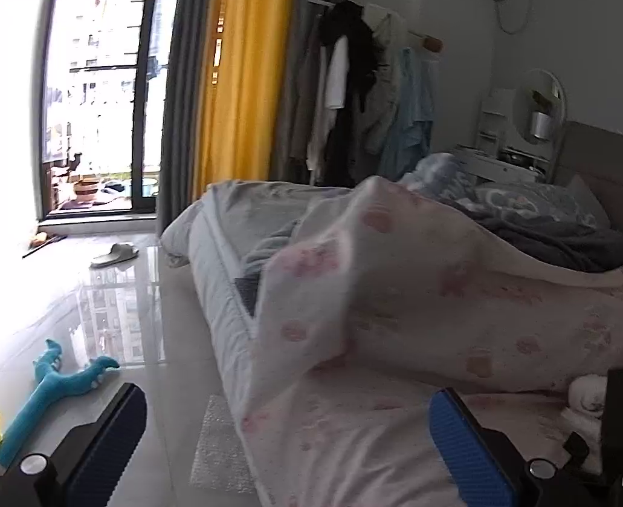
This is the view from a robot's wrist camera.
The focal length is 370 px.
How far is the spot at (564, 223) from me, looking through this camera in meters? Tell me briefly.
About 0.58 m.

Of the two, the spot at (144, 217) and the spot at (290, 186), which one is farther back? Tell me briefly.
The more distant is the spot at (144, 217).

Do you think the spot at (583, 255) or the spot at (156, 189) is closer to the camera? Tell me briefly.
The spot at (583, 255).

Given 0.61 m, is the spot at (406, 393) nearer the camera than that? Answer yes or no.
Yes.

Tell me how far it is between the spot at (564, 223) and the spot at (156, 189). In meters, please. Tell me briefly.
roughly 2.07 m

How far away from the viewer does the spot at (414, 60) sit in meters? Tell me briefly.
Approximately 1.87 m.

